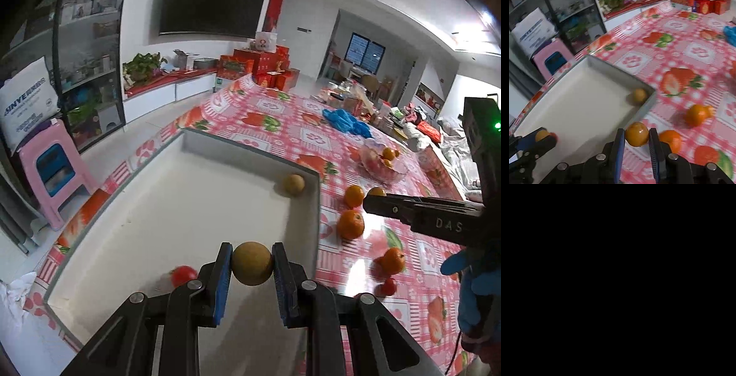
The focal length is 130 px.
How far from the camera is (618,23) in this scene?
1.44 m

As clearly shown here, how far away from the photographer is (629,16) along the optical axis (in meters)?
1.45

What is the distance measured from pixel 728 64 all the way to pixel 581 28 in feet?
4.73

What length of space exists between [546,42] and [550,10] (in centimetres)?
40.0

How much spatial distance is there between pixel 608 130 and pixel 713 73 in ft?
0.80

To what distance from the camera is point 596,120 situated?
227 mm

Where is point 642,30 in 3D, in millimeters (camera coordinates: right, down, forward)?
(61, -203, 389)

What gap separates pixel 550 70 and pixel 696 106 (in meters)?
1.12

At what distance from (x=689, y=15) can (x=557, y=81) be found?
0.53 m

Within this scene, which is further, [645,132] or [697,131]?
[697,131]

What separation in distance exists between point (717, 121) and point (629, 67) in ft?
0.71

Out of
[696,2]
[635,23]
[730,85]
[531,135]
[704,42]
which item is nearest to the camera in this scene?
[531,135]

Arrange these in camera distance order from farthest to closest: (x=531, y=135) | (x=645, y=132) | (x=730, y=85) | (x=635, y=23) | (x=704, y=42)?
(x=635, y=23) → (x=704, y=42) → (x=730, y=85) → (x=531, y=135) → (x=645, y=132)

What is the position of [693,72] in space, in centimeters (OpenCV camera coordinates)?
(14.7, -4.4, 23.9)

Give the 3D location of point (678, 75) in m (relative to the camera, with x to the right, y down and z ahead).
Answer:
(0.114, -0.035, 0.244)

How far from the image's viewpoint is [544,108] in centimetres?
27.8

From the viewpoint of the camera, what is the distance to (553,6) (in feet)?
3.23

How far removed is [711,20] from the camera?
1.194 ft

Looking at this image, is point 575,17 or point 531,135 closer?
point 531,135

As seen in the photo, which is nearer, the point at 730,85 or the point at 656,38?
the point at 730,85

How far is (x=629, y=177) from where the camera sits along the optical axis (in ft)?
0.51

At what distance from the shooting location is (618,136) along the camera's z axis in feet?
0.34

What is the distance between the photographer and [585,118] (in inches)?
9.27
